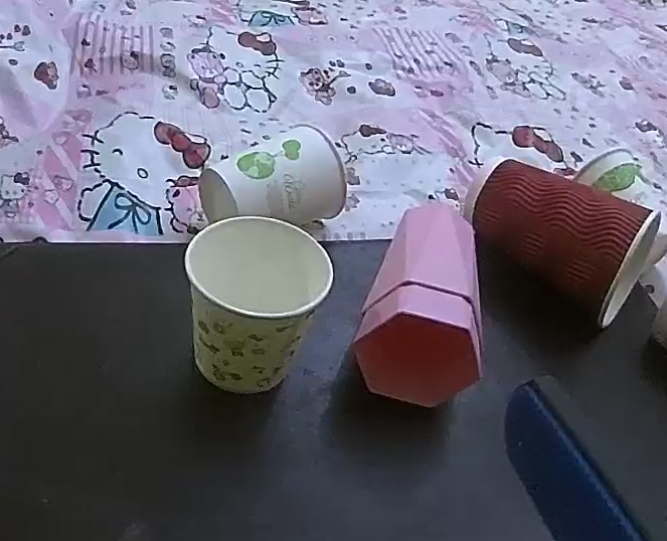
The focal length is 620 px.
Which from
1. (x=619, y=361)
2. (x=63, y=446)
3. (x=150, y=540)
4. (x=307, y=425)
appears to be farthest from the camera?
(x=619, y=361)

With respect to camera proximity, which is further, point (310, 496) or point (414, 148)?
point (414, 148)

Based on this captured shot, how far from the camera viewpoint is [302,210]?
0.406 m

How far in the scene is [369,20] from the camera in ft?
2.296

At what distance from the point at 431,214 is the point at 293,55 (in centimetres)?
31.2

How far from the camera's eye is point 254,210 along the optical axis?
384mm

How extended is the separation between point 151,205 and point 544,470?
373 millimetres

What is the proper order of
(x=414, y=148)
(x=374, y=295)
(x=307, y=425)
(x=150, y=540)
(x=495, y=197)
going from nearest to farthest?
(x=150, y=540) < (x=307, y=425) < (x=374, y=295) < (x=495, y=197) < (x=414, y=148)

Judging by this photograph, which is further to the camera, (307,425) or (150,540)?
(307,425)

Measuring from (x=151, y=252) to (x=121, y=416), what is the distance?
12.6 centimetres

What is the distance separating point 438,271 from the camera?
0.332 metres

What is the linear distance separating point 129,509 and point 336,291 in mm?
190

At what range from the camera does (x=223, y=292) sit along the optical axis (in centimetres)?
28.5

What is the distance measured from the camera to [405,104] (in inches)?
23.03

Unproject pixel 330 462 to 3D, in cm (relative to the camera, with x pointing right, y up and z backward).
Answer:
(0.0, -9.7, -30.3)

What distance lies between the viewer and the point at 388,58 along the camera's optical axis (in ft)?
2.095

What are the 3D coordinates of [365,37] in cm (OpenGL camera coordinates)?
(4.1, 25.8, -66.1)

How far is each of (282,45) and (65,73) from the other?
230mm

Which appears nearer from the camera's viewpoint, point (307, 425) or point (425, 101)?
point (307, 425)

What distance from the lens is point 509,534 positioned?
28.7cm

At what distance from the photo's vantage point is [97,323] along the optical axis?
13.20 inches

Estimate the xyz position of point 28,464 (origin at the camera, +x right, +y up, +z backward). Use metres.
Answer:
(-0.142, -0.097, -0.263)

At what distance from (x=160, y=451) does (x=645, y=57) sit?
813mm
